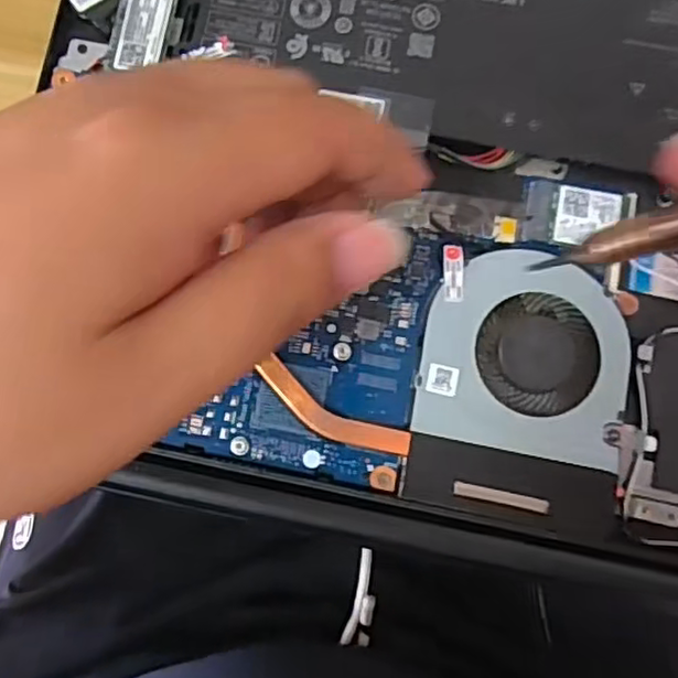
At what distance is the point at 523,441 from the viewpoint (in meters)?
0.251

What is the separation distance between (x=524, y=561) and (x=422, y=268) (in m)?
0.107

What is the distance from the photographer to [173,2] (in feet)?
0.808

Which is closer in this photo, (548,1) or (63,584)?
(548,1)

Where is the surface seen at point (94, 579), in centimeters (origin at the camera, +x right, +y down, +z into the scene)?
(-13.0, 12.6, 35.8)

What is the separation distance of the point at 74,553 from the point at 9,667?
0.062 m

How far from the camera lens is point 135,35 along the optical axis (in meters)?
0.242

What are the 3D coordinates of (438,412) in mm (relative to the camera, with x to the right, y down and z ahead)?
(33, 24, 247)

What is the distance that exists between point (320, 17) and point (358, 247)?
5.76 inches

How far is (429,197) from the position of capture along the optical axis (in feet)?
0.834

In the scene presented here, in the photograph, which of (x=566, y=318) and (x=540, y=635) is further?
(x=540, y=635)

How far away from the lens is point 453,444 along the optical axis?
0.247m

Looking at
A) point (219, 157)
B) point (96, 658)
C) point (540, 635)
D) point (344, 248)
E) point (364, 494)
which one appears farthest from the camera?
point (540, 635)

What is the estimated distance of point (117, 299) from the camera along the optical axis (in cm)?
10.9

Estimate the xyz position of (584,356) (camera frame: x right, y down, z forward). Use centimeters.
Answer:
(8.4, 0.5, 25.6)

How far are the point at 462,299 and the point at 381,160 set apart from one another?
0.322ft

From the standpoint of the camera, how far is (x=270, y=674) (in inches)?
13.03

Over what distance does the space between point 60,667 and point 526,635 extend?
0.241m

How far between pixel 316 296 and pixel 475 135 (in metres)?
0.142

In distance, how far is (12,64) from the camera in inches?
9.52

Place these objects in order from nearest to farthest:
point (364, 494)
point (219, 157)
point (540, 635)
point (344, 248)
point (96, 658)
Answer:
1. point (219, 157)
2. point (344, 248)
3. point (364, 494)
4. point (96, 658)
5. point (540, 635)

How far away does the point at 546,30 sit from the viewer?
0.847 ft

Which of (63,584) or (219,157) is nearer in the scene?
(219,157)
